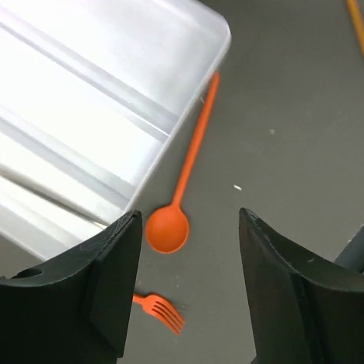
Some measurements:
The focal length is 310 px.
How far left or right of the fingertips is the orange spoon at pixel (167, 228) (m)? Probably 0.021 meters to the left.
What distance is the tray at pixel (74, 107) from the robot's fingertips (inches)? It measures 8.2 inches.
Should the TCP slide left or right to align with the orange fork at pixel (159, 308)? Left, I think.
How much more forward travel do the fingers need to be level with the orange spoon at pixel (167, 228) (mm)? Close to 75 millimeters.
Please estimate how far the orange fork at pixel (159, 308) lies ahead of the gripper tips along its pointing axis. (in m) 0.018 meters.
